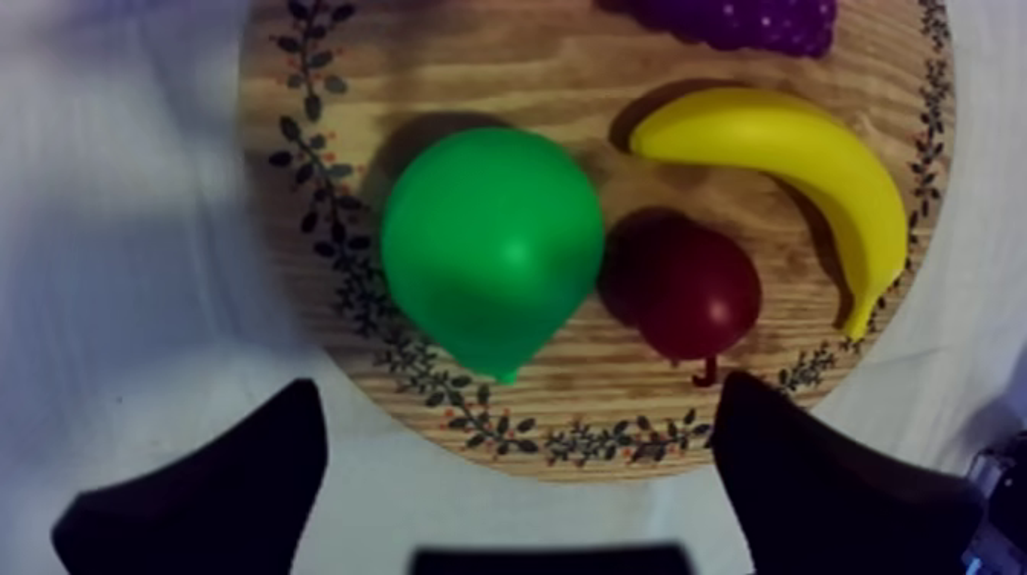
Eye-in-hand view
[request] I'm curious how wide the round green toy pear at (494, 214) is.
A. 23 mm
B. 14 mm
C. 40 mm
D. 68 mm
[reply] D.
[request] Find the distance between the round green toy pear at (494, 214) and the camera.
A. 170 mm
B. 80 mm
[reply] A.
